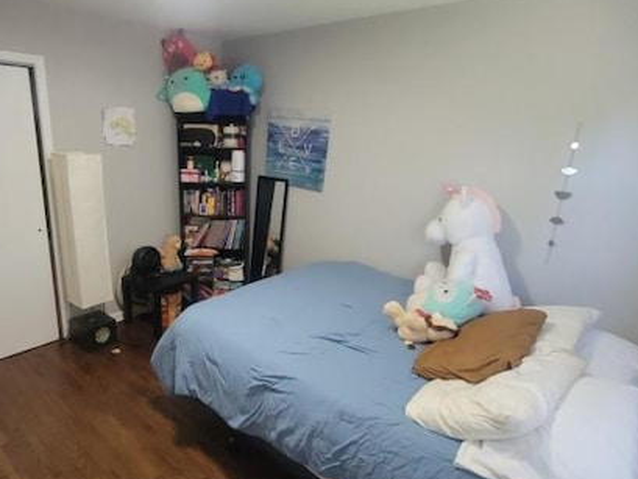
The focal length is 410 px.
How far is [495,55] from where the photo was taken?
2253 mm

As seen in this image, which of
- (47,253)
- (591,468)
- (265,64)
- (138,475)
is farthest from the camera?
(265,64)

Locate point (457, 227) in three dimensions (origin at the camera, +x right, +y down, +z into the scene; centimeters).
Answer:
(70, -7, 222)

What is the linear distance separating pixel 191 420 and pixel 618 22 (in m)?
2.79

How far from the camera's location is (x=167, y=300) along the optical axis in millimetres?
3025

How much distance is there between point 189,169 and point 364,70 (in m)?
1.52

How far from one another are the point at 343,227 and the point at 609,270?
1.52 metres

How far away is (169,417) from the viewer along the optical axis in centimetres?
220

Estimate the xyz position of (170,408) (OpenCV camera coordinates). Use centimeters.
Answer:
(-85, 96, 227)

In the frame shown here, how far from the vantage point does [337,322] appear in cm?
210

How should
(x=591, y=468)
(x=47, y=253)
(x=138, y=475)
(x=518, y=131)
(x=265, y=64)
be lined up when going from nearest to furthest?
(x=591, y=468)
(x=138, y=475)
(x=518, y=131)
(x=47, y=253)
(x=265, y=64)

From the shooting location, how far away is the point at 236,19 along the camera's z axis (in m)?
2.71

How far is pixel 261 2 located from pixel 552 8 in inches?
58.0

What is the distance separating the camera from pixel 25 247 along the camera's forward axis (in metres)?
2.55

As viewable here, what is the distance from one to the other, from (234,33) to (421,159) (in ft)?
5.92

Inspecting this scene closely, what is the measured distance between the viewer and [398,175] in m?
2.70

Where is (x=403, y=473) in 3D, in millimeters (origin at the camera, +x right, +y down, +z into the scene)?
(258, 739, 1350)

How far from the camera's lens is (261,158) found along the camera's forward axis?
11.1 ft

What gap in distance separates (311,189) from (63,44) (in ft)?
6.32

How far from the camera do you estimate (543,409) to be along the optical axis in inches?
51.2

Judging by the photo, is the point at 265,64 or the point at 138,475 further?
the point at 265,64

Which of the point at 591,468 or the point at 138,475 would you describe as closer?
the point at 591,468

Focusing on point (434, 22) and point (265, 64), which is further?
point (265, 64)
